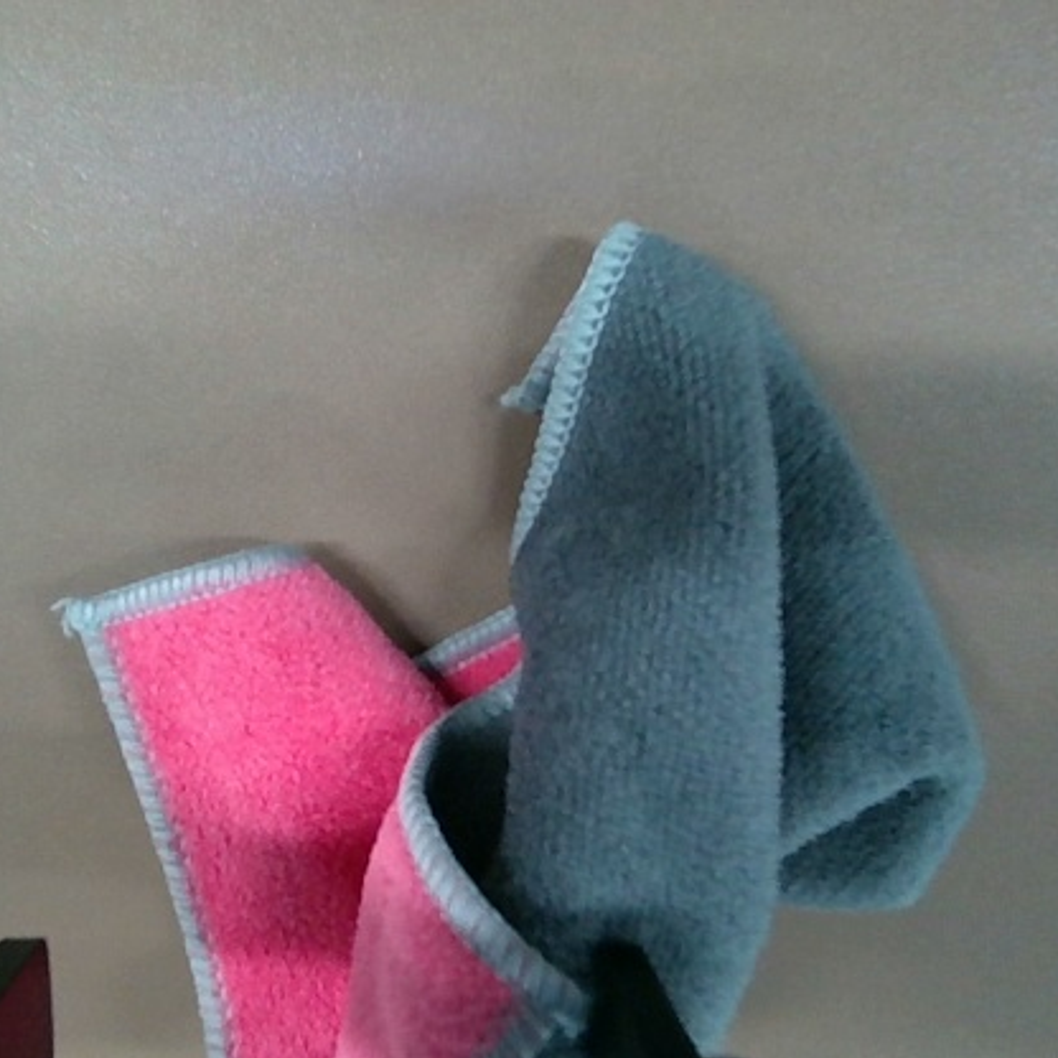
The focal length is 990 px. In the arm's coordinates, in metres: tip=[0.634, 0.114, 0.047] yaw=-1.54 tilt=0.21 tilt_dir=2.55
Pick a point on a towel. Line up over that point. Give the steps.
Towel: at (731, 731)
Going straight down, the gripper lands at: (348, 910)
Error right in the image ~ 0.060 m
Error up in the image ~ 0.047 m
Image right, in the arm's axes = (cos(yaw), sin(yaw)) = (cos(-1.54), sin(-1.54)) = (0.031, -1.000)
Image up, in the arm's axes = (-sin(yaw), cos(yaw)) = (1.000, 0.031)
Move = error right * image right + error up * image up = 0.060 * (0.031, -1.000) + 0.047 * (1.000, 0.031) = (0.049, -0.059) m
New position = tip + move = (0.634, 0.114) + (0.049, -0.059) = (0.683, 0.055) m
Distance to move = sqrt(0.049**2 + (-0.059)**2) = 0.077 m
Lined up before moving (within 0.02 m)? 0.077 >= 0.02, so no
